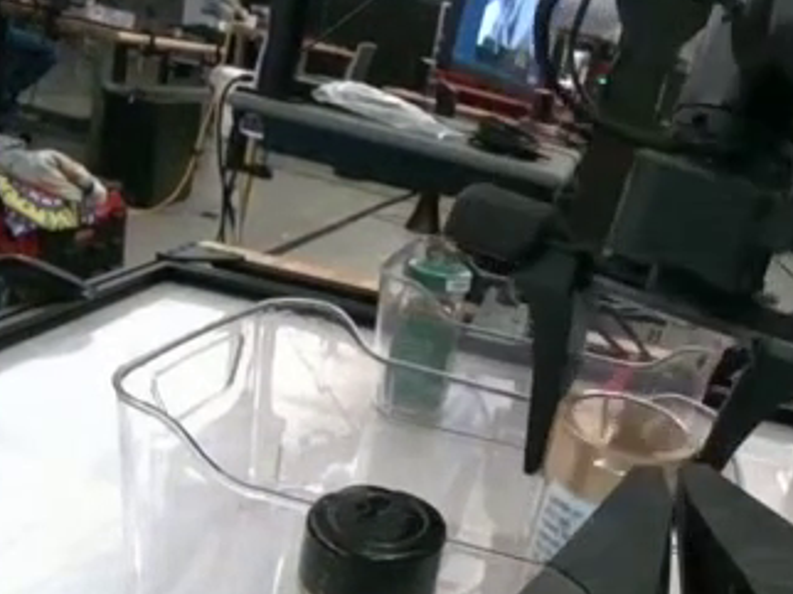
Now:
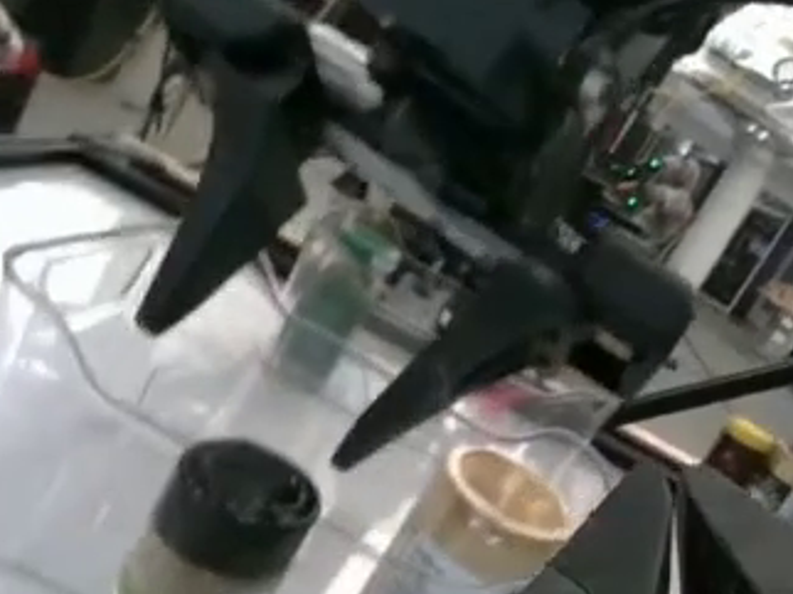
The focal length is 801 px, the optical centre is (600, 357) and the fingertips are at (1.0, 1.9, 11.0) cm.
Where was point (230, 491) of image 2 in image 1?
[360, 535]
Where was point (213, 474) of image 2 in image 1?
[339, 523]
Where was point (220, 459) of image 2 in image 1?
[343, 508]
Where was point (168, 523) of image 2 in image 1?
[312, 578]
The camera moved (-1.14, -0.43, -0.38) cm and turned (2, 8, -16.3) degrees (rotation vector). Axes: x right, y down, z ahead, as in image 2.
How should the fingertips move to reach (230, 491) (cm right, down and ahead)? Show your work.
In image 1: (360, 535)
Lens distortion: small
Corrected for the turn = (360, 535) rotated by (-2, -8, 16.3) degrees = (183, 479)
Parallax in x = 183 - 230 = -47 px
Pixels from centre = 183 - 600 = -417 px
Depth = (focal length * move right - pixels from centre * move ahead) / parallax = (801 * (-1.14) - (-417) * (-0.38)) / (-47) = (-913.14 - 158.46) / (-47) = -1071.6 / (-47) = 22.8 cm
Right of the camera = (x - centre x) * depth / focal length = (230 - 600) * 22.8 / 801 = -10.5 cm
Down from the camera = (y - centre y) * depth / focal length = (491 - 357) * 22.8 / 801 = 3.8 cm
Offset = (right, down, depth) - fingertips = (-10.5, 3.8, 22.8) - (1.0, 1.9, 11.0) = (-11.5, 1.9, 11.8) cm
Would the fingertips close on that exact spot? no
